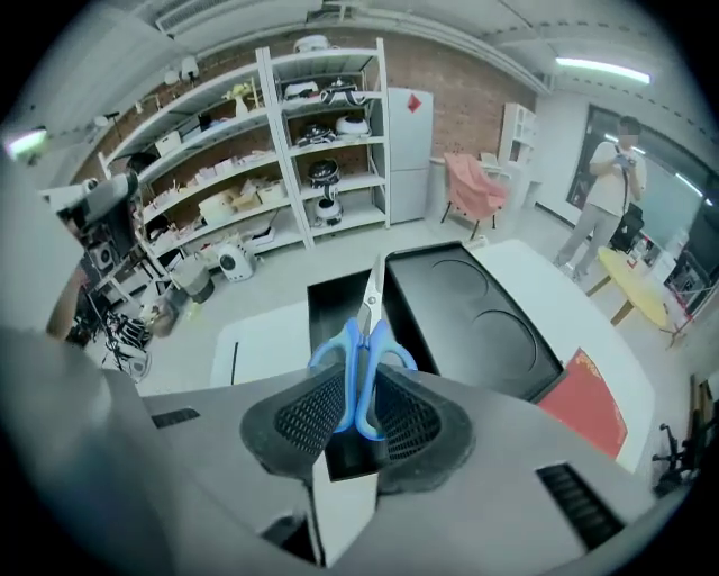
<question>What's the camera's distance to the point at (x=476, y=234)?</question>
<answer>approx. 192.5 cm</answer>
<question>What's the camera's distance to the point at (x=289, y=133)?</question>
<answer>approx. 137.6 cm</answer>
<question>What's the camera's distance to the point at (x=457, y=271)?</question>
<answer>approx. 22.5 cm</answer>
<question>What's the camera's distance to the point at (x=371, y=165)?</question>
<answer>approx. 199.2 cm</answer>
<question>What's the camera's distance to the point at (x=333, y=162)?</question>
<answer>approx. 161.7 cm</answer>
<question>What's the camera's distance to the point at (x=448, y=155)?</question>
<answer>approx. 166.3 cm</answer>
